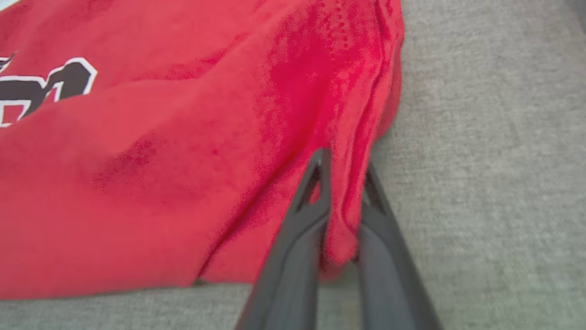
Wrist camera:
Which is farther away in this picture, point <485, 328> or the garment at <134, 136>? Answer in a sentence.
The garment at <134, 136> sits farther back.
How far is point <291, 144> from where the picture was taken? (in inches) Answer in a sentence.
Point <291, 144> sits about 4.4 in away.
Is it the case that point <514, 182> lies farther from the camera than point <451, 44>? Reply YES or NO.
NO.
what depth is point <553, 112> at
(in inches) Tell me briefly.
Roughly 3.9 in.
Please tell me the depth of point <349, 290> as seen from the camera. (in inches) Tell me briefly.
About 3.8 in.
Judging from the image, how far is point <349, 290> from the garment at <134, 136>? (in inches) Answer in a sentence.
It comes to 3.3 in.
